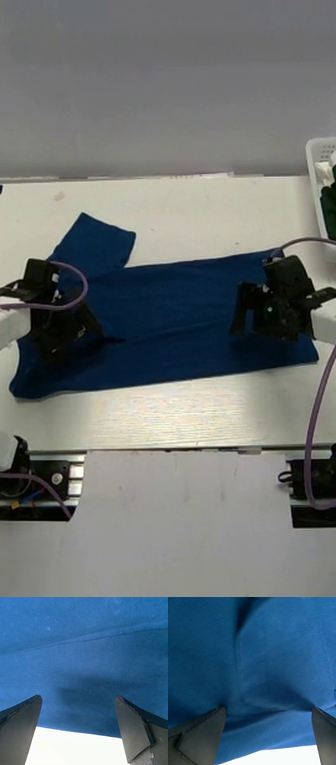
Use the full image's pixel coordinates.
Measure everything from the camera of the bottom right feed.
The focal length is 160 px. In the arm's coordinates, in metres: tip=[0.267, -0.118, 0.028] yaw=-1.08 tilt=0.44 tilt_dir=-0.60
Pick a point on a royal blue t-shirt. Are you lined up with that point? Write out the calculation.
Royal blue t-shirt: at (280, 656)
Going straight down, the gripper lands at: (266, 708)
Gap right in the picture: about 0.017 m
Gap up in the picture: about 0.050 m
Picture right, in the arm's axes = (cos(yaw), sin(yaw)) = (cos(-1.08), sin(-1.08)) = (0.471, -0.882)
Picture up, in the arm's axes = (-sin(yaw), cos(yaw)) = (0.882, 0.471)
Move = gap right * picture right + gap up * picture up = 0.017 * (0.471, -0.882) + 0.050 * (0.882, 0.471) = (0.052, 0.009) m
New position = tip + move = (0.267, -0.118) + (0.052, 0.009) = (0.319, -0.109) m
Distance to move = sqrt(0.052^2 + 0.009^2) = 0.053 m
Lined up (within 0.02 m)? 0.053 >= 0.02, so no
